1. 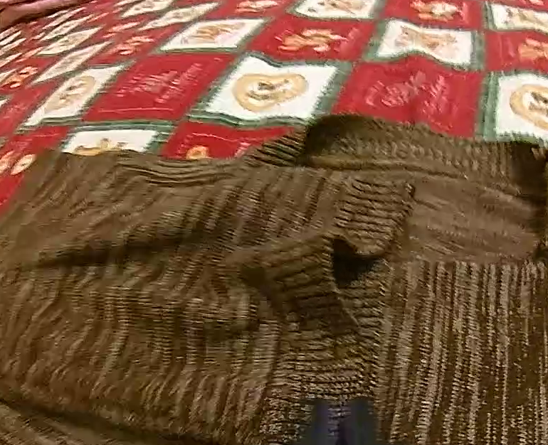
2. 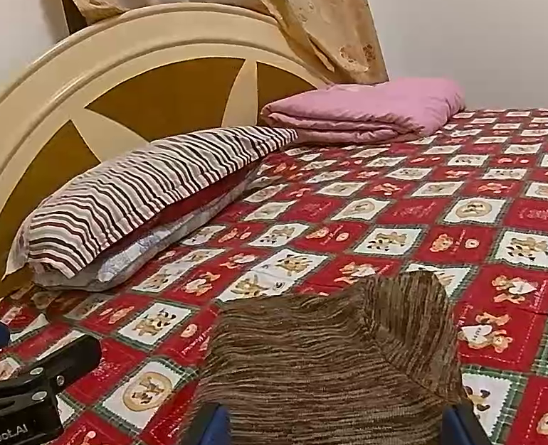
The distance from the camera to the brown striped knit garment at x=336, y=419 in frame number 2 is 26 centimeters.
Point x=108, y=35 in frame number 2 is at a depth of 100 centimeters.
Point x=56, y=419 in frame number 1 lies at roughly 15 centimeters from the camera.
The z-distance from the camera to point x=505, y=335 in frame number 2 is 32 centimeters.
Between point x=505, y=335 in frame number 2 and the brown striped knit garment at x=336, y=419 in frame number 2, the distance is 17 centimeters.
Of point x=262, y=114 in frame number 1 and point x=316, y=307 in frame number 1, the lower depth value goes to point x=316, y=307 in frame number 1.
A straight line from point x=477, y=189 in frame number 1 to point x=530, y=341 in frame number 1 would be 8 centimeters long.
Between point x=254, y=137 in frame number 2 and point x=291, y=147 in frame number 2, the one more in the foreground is point x=254, y=137 in frame number 2.
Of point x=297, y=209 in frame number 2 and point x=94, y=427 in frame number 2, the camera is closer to point x=94, y=427 in frame number 2.
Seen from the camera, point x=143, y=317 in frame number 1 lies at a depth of 17 centimeters.
